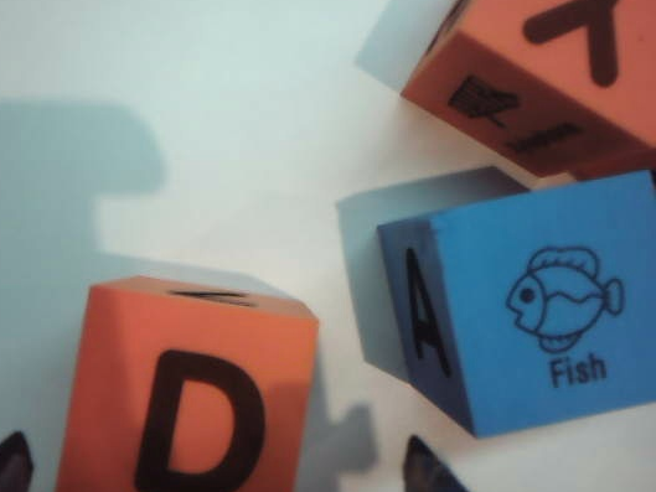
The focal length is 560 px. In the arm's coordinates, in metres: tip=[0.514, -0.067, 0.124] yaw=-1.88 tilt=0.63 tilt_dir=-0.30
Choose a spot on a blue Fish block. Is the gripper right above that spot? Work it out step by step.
Blue Fish block: pixel (520, 305)
Where the gripper would land: (222, 435)
Error right in the image ≈ 0.062 m
Error up in the image ≈ 0.026 m
Image right, in the arm's axes = (cos(yaw), sin(yaw)) = (cos(-1.88), sin(-1.88)) = (-0.304, -0.953)
Image up, in the arm's axes = (-sin(yaw), cos(yaw)) = (0.953, -0.304)
Move = error right × image right + error up × image up = 0.062 × (-0.304, -0.953) + 0.026 × (0.953, -0.304) = (0.006, -0.067) m
Goal = tip + move = (0.514, -0.067) + (0.006, -0.067) = (0.520, -0.134) m
Length of the move = √(0.006² + (-0.067)²) = 0.067 m
Lined up (within 0.02 m)? 0.067 ≥ 0.02, so no
